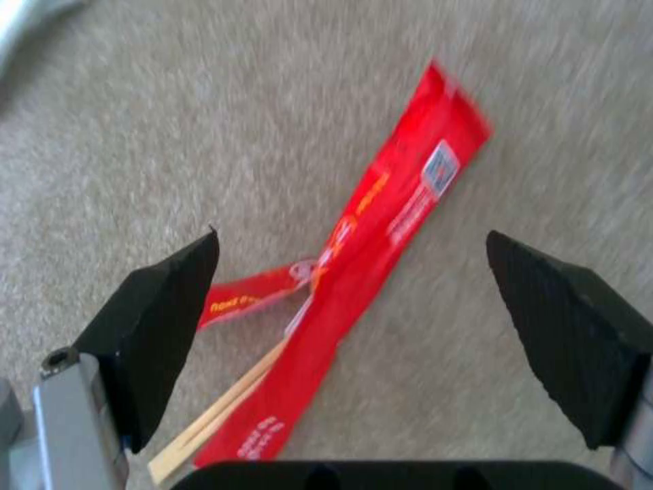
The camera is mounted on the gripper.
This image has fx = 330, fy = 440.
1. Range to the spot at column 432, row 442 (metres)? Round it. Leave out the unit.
0.20
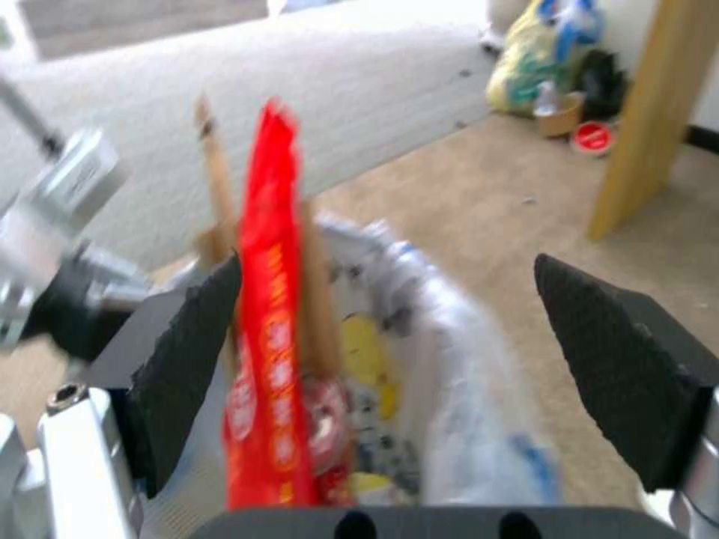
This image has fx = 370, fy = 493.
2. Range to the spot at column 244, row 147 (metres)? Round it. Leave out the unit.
1.29
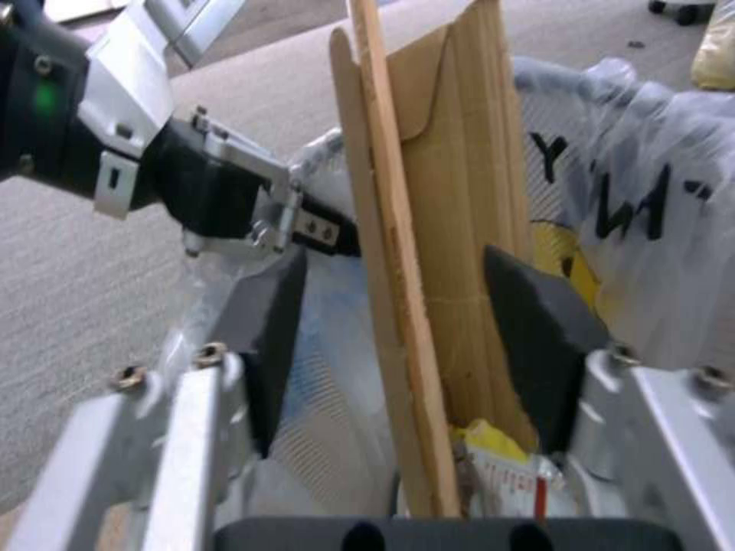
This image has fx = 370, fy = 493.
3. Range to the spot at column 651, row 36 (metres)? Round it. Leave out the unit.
1.41
